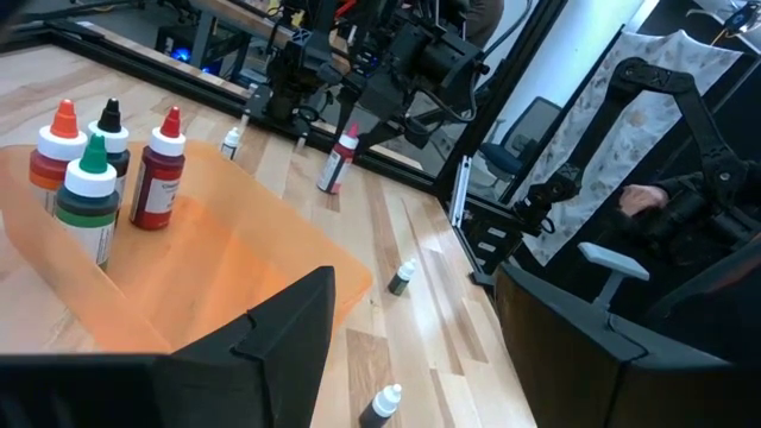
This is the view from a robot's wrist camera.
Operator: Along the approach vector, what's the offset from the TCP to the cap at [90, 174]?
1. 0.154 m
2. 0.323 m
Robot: 1.
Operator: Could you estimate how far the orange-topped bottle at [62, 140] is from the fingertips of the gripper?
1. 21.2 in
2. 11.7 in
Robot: 2.
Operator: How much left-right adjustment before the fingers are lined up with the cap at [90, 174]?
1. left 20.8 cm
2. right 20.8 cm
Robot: 1.
